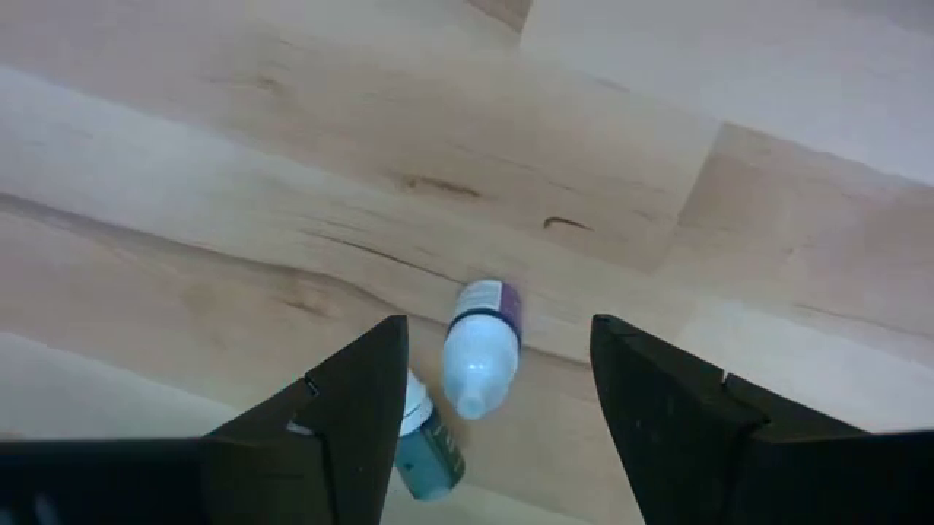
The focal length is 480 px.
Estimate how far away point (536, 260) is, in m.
0.133
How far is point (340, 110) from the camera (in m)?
0.127
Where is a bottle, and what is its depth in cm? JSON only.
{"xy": [485, 333], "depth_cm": 10.6}
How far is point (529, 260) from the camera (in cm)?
13.3
